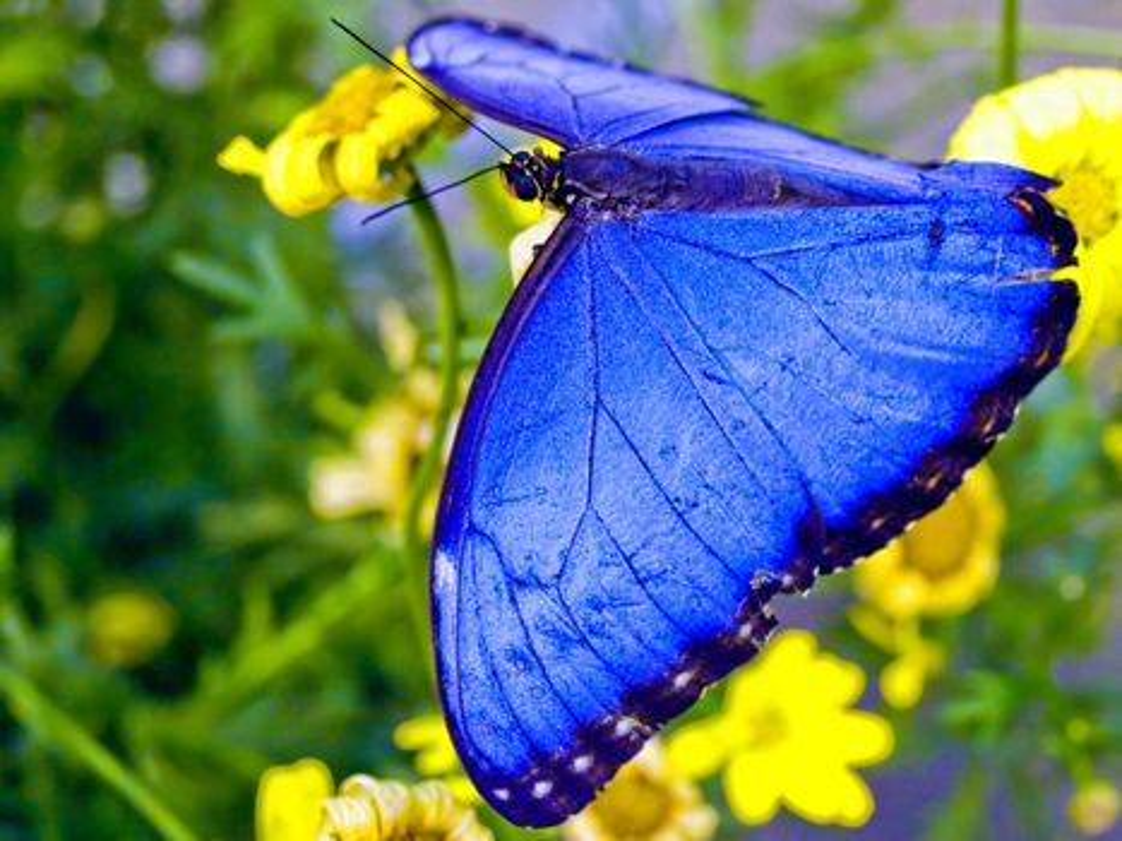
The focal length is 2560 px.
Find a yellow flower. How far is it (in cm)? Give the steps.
Pixel: (344, 142)
Opposite edges: (231, 171), (433, 102)
Size in pixels = sqrt((433 - 231)^2 + (171 - 102)^2) = 213 px
Physical size ≈ 1.9 cm
Distance = focal length * physical size / size in pixels = 2560 * 1.9 / 213 = 22.8 cm
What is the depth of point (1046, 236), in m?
0.206
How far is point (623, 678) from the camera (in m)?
0.208
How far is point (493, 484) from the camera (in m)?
0.212
